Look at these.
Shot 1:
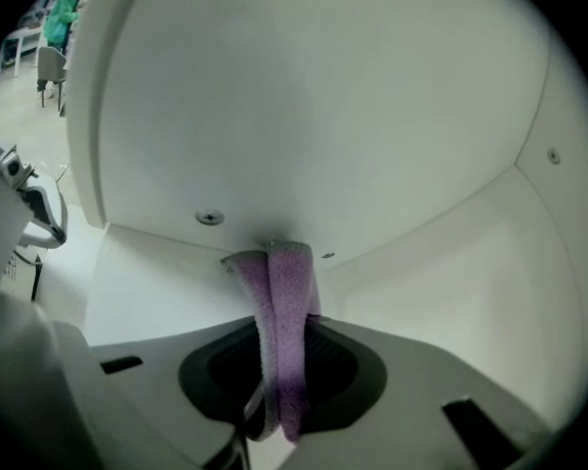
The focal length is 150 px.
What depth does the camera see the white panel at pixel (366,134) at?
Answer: Around 2.4 inches
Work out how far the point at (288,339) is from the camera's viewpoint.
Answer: Around 3.2 inches
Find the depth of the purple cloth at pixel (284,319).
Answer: Around 3.3 inches
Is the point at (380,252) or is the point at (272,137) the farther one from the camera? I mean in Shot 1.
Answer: The point at (380,252)
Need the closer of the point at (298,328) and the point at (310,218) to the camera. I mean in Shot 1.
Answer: The point at (298,328)
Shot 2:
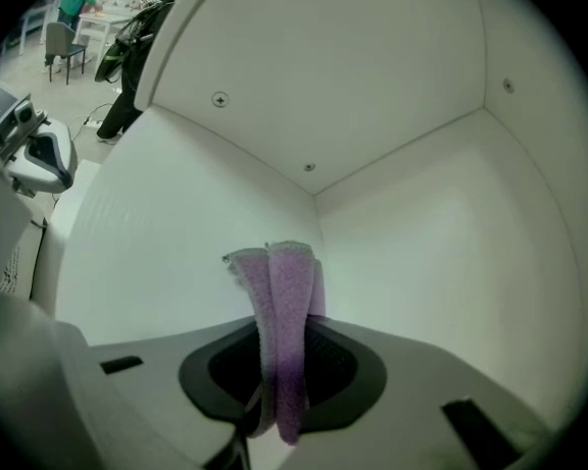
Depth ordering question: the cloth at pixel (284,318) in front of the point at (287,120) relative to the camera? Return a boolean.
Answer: True
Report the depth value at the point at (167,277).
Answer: Around 2.9 inches
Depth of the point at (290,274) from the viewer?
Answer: Around 3.7 inches
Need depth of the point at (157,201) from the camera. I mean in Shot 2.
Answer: Around 3.1 inches
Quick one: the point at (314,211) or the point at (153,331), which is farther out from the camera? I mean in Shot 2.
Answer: The point at (314,211)
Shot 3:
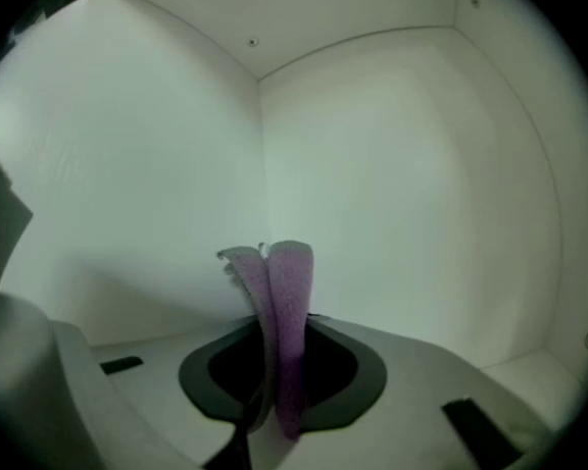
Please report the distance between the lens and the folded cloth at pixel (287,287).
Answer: Around 3.4 inches
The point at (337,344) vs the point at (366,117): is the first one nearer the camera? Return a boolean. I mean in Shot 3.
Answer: True
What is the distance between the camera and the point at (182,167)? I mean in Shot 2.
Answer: Around 3.9 inches
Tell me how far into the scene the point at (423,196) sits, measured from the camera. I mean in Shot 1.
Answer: Around 4.4 inches
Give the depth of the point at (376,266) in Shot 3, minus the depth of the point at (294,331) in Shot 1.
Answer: 1.8 inches
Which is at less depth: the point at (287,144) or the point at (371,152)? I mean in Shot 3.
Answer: The point at (371,152)
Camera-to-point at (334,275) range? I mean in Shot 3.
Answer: Around 5.7 inches
